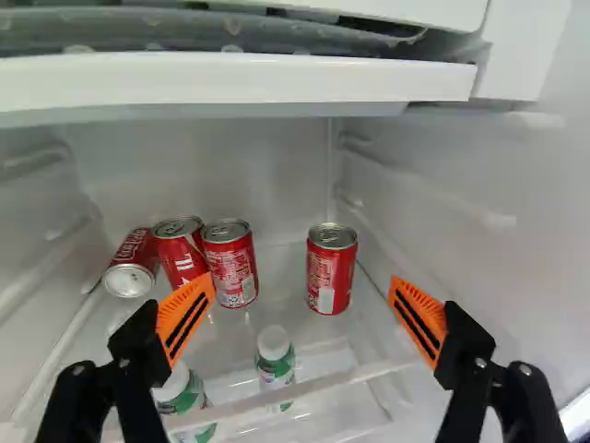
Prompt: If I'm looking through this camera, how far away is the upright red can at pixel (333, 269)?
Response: roughly 24.0 centimetres

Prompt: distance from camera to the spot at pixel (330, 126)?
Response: roughly 37.7 centimetres

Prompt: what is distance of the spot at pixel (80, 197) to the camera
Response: roughly 30.2 centimetres

